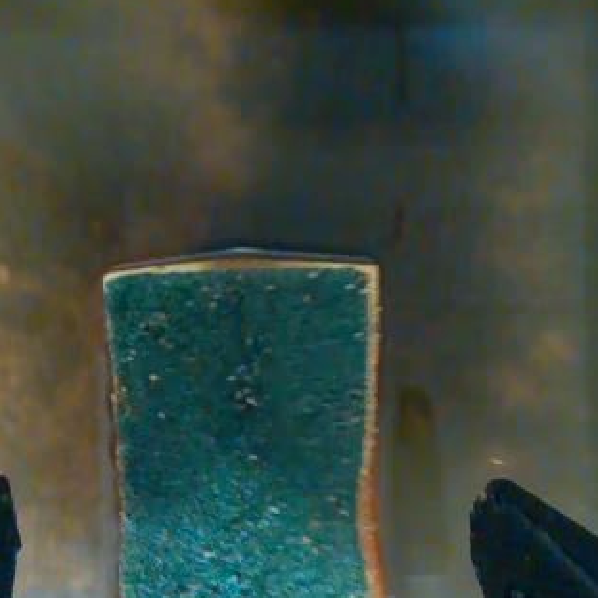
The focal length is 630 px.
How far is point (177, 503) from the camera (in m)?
0.117
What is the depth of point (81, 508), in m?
0.144
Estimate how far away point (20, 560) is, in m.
0.143
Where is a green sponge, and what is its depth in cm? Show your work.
Pixel: (242, 445)
Edge pixels: (113, 446), (374, 440)
Size in the image = sqrt((374 - 113)**2 + (446 - 440)**2) = 261 px
Physical size ~ 4.9 cm
Depth = focal length * physical size / size in the image = 630 * 4.9 / 261 = 11.8 cm
